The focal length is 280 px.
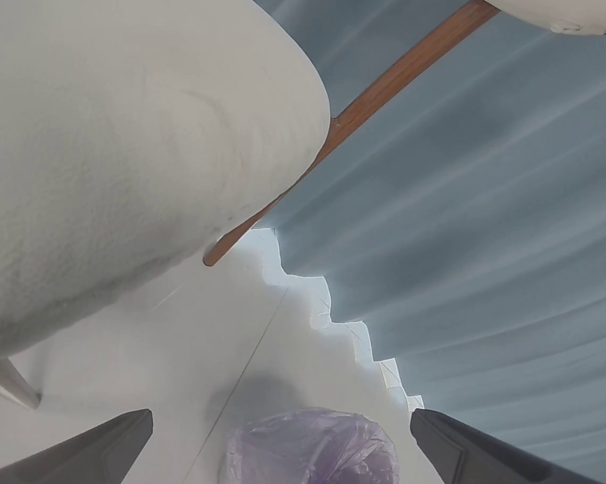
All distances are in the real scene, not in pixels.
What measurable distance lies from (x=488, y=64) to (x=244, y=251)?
0.632m

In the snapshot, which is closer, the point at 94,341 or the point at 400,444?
the point at 94,341

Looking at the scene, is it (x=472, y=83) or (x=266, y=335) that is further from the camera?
(x=266, y=335)

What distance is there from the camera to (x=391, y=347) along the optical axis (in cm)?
77.0

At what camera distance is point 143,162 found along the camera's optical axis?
0.066 metres

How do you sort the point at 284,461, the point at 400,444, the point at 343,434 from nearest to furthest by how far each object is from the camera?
the point at 284,461
the point at 343,434
the point at 400,444

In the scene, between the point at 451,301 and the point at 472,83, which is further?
the point at 451,301

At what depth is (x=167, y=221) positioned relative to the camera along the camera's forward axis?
0.071m

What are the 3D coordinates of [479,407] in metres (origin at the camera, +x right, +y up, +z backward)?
(0.641, -0.558, -0.782)

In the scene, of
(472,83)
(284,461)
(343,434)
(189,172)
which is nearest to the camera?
(189,172)

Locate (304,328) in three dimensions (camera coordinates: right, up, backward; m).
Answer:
(0.006, -0.225, -0.697)

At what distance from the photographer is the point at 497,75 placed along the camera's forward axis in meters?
0.377

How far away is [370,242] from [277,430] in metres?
0.435

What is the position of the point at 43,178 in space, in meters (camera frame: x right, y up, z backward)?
(-0.055, 0.016, -0.044)

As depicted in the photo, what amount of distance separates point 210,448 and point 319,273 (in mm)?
495

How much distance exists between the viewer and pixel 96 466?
45mm

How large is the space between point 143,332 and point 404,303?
54.6cm

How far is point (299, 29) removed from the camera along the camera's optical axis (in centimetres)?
39.6

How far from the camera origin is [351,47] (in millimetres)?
425

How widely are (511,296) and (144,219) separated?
2.517 feet

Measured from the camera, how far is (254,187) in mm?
107

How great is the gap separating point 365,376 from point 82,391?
74.8 centimetres

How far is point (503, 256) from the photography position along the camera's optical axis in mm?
475
